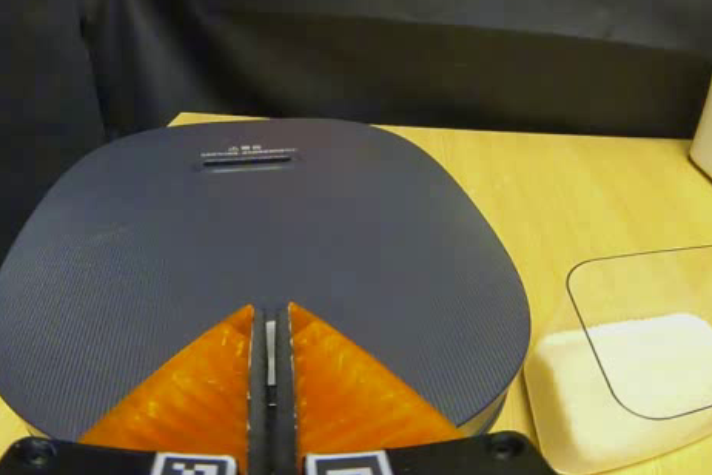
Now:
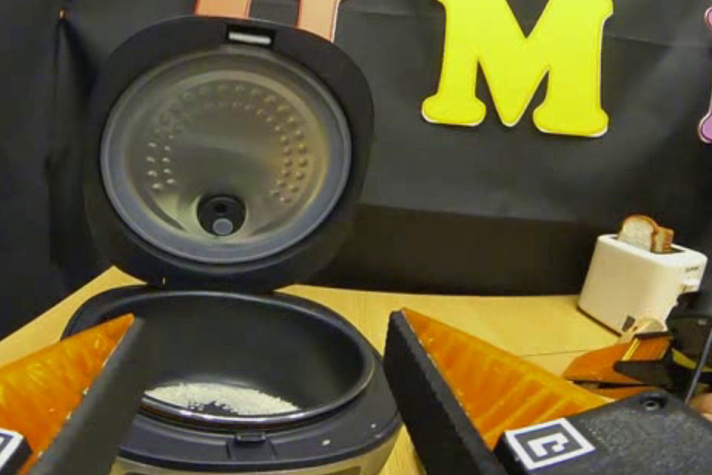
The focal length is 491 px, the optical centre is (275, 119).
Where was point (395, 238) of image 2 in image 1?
[484, 69]
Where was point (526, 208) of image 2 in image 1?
[633, 32]
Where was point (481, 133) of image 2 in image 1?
out of view
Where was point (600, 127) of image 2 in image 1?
out of view
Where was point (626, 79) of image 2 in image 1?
out of view
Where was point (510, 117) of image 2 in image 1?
out of view
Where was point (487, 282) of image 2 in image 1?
[590, 122]
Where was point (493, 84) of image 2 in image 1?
out of view
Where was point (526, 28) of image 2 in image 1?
out of view
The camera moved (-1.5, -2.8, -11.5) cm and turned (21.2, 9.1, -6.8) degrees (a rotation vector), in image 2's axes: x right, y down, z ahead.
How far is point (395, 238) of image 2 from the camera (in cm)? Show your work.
Match in image 1: (484, 69)
Lens distortion: too large to triangulate
Estimated depth: about 83.1 cm
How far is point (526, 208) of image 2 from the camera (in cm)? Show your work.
Match in image 1: (633, 32)
Lens distortion: too large to triangulate
Estimated depth: about 77.0 cm
